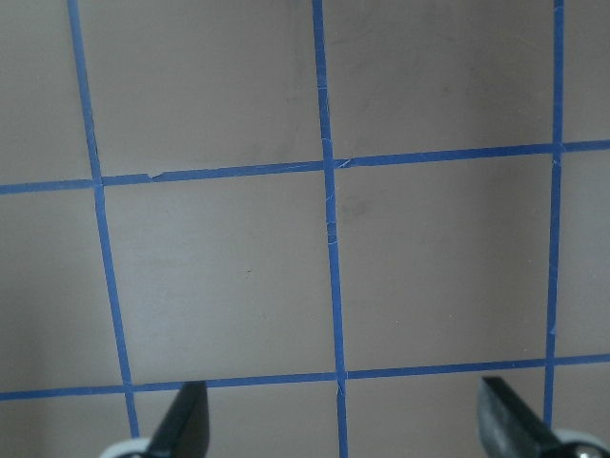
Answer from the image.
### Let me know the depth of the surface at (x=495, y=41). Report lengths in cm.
44.3 cm.

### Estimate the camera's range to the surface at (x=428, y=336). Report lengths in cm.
49.8 cm.

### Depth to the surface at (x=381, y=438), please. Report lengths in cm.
52.1 cm.

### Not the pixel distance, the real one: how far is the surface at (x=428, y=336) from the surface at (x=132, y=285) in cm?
33.4 cm.

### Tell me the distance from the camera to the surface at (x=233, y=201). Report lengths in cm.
47.5 cm.

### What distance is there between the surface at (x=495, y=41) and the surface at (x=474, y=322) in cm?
29.7 cm.

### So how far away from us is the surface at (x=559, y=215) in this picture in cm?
47.3 cm.

